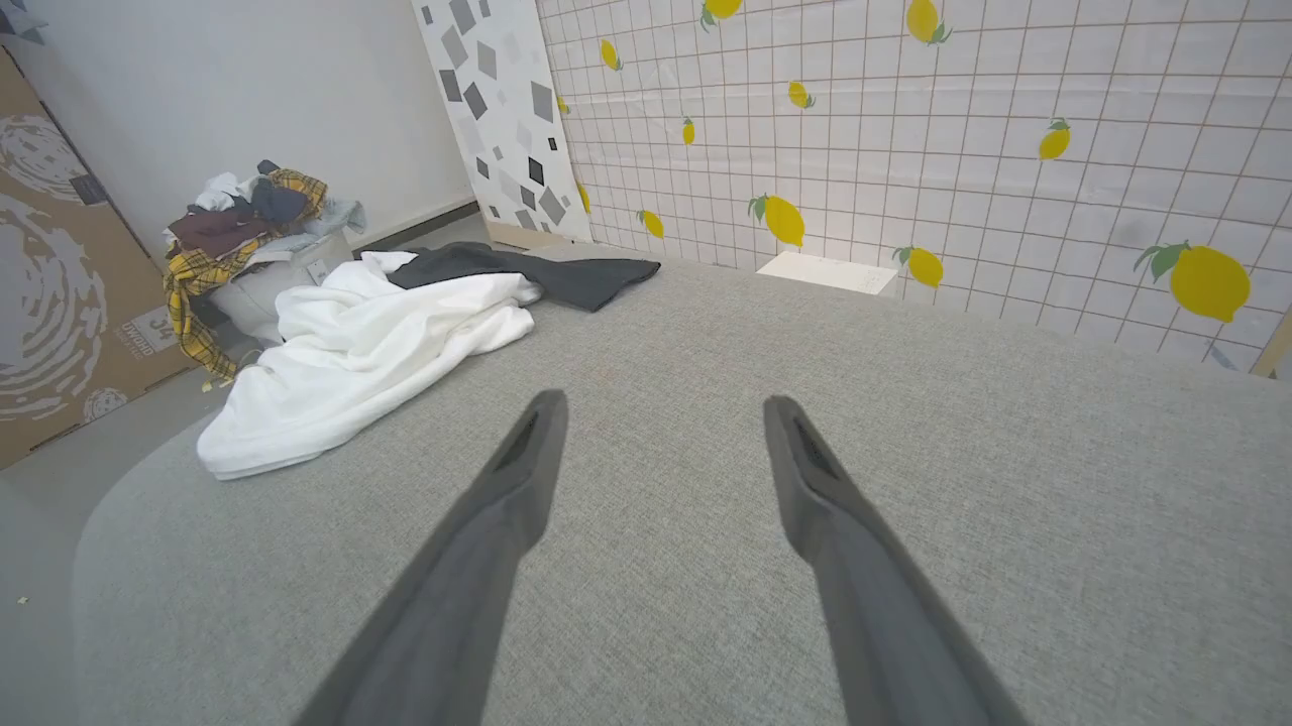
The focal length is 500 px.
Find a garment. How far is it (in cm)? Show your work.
Position in the image: (373, 354)
Opposite edges: (200, 434), (466, 275)
Size in the image = sqrt((466 - 200)^2 + (434 - 275)^2) = 310 px
Physical size ≈ 20.4 cm
Distance from the camera = focal length * physical size / size in the image = 500 * 20.4 / 310 = 32.9 cm
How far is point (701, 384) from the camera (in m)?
0.300
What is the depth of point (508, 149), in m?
1.378
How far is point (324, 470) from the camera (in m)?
0.302
